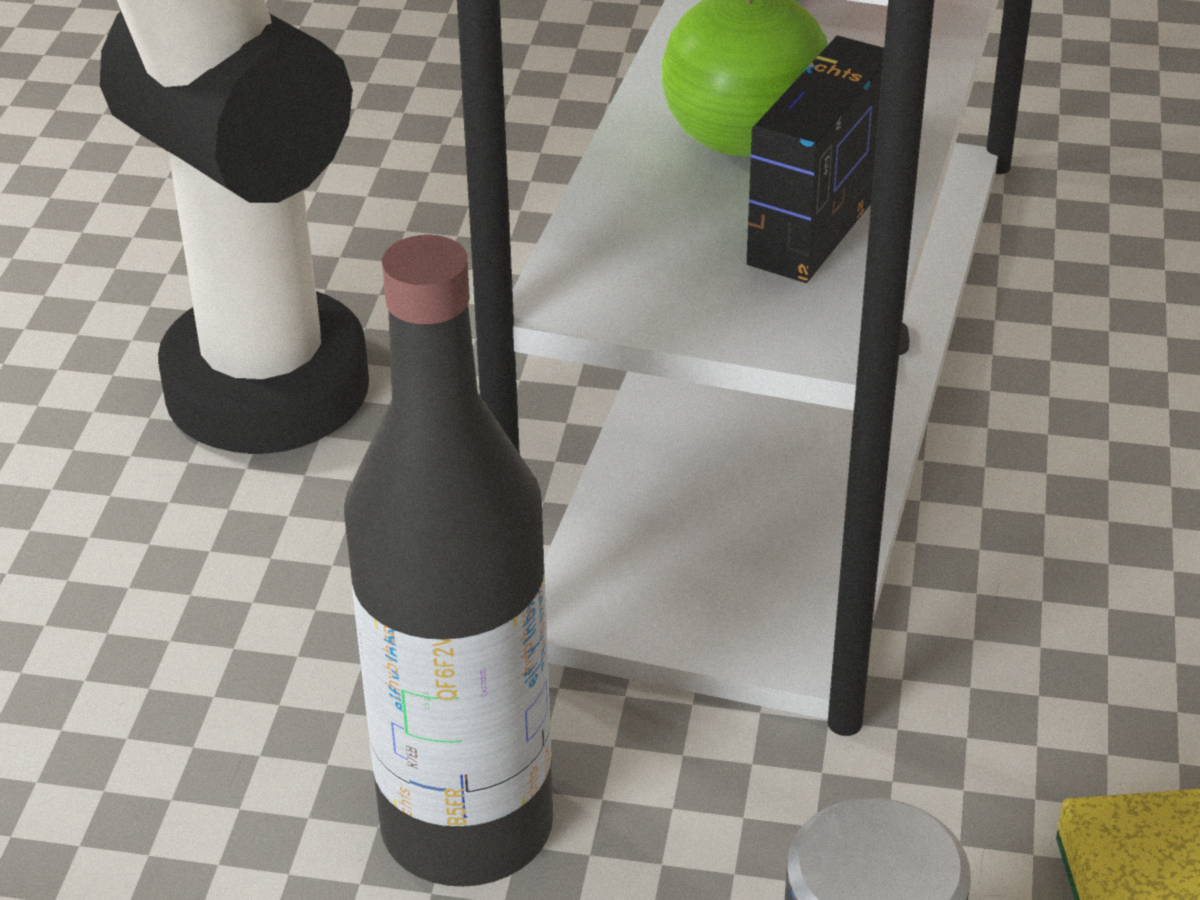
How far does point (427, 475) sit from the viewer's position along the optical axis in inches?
32.25

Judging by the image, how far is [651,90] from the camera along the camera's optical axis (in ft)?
3.481

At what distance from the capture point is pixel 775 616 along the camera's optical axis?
105.4 centimetres

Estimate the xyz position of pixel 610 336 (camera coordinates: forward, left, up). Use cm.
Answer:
(91.8, -0.4, 4.7)

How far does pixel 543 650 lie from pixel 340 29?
0.710 metres

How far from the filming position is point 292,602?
108.3cm

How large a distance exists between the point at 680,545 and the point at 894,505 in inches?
4.35

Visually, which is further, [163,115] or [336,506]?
[336,506]

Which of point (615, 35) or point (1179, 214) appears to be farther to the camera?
point (615, 35)

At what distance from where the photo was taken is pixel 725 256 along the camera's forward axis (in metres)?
0.960

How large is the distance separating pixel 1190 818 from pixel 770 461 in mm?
294

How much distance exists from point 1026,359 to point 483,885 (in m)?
0.453

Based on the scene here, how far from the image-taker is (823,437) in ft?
3.778

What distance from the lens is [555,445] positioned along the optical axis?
116.9cm

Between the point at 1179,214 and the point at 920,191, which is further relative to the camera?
the point at 1179,214

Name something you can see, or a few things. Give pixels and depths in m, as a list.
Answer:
- box [814, 161]: 0.903 m

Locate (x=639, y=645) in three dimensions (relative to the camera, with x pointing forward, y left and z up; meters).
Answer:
(1.041, -0.018, -0.091)

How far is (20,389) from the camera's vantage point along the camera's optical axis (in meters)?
1.208
